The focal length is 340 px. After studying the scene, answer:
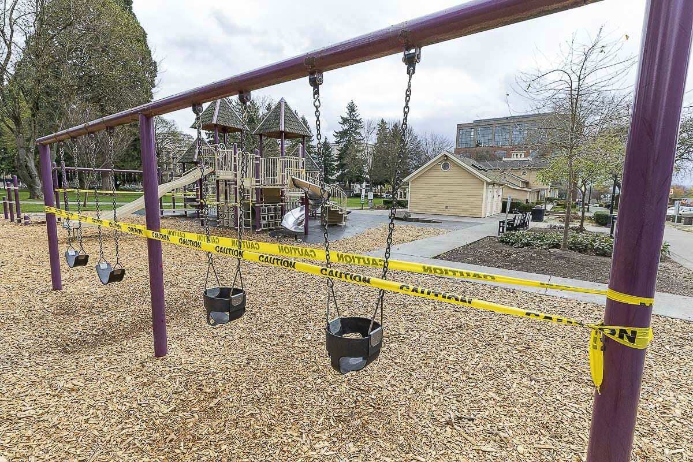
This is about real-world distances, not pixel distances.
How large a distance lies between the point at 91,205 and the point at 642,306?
24942 millimetres

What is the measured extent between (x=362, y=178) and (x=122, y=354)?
4770 centimetres

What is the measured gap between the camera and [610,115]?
26.6 ft

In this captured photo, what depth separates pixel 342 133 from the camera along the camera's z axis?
54.1 metres

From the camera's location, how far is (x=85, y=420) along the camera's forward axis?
2.34 m

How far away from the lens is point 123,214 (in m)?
9.20

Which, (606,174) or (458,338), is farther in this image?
(606,174)

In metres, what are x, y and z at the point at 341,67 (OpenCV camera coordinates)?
(-0.03, -0.98, 2.04)

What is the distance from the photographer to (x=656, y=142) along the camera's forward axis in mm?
1156

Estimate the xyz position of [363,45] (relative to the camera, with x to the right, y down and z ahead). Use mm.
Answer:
(92, -1001, 1841)

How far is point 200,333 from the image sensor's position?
371 cm

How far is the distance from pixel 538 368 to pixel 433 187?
21.2 metres

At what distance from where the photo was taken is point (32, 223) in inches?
463

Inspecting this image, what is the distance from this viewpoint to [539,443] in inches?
85.7

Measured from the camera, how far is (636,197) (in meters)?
1.20

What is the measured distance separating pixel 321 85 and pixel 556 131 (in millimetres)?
9148

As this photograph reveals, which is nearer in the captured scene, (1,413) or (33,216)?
(1,413)

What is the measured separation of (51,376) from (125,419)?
1.05 metres

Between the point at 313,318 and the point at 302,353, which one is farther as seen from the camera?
the point at 313,318

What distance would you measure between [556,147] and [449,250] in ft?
14.4

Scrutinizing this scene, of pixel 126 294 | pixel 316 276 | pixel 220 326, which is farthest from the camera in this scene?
pixel 316 276

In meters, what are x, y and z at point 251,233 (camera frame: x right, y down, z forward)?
(-3.12, 0.09, 11.20)

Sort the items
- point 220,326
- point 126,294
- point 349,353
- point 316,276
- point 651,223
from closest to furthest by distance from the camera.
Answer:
point 651,223, point 349,353, point 220,326, point 126,294, point 316,276
